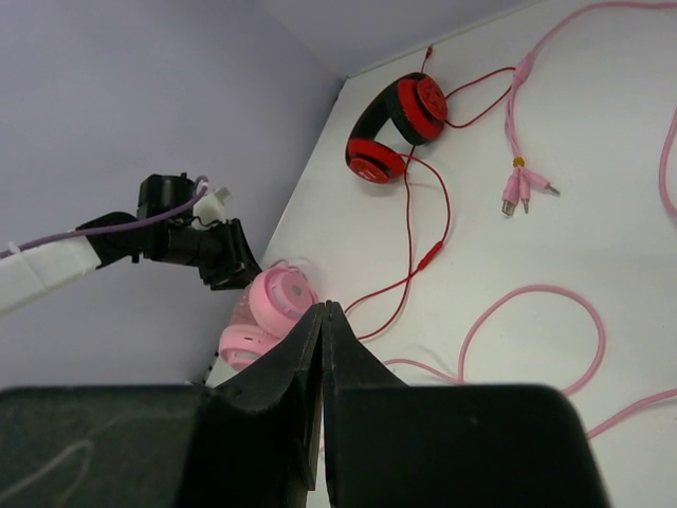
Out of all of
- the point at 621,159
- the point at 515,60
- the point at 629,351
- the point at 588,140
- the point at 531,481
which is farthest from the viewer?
the point at 515,60

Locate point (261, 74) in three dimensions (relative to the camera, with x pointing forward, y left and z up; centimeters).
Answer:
(83.9, 15.9, 36.8)

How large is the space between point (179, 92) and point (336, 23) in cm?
31.5

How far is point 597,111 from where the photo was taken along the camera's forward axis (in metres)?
0.40

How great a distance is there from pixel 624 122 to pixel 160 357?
805 mm

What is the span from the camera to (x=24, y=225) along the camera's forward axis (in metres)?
0.66

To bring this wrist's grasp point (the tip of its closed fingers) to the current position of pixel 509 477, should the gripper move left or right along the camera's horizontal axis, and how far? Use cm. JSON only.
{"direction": "right", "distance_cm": 1.7}

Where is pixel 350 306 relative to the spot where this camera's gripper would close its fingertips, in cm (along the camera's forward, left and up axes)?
(40.8, -1.8, -4.6)

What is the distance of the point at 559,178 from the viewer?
1.325 ft

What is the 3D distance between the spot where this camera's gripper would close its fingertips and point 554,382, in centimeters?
26.5

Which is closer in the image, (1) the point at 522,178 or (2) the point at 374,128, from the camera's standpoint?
(1) the point at 522,178

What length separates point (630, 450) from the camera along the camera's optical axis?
27.6 centimetres

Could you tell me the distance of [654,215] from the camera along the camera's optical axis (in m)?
0.33

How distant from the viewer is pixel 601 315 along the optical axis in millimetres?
324

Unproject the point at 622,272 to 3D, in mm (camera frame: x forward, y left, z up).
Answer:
(326, -222, -12)

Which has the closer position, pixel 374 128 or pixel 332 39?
pixel 374 128

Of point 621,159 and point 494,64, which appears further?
point 494,64

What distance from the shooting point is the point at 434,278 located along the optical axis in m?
0.47

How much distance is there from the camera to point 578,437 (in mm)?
31

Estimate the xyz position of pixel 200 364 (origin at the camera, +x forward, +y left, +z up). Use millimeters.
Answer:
(845, 284, -218)

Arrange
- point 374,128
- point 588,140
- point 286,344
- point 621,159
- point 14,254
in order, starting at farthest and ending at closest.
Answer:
1. point 374,128
2. point 14,254
3. point 588,140
4. point 621,159
5. point 286,344

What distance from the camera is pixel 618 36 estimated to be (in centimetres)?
42.1

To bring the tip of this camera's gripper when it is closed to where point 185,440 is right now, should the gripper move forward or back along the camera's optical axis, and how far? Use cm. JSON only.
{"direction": "back", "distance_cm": 11.8}

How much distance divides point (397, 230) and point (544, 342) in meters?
0.25

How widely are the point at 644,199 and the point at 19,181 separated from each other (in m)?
0.82

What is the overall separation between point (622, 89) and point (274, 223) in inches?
25.70

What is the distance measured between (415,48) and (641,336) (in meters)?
0.60
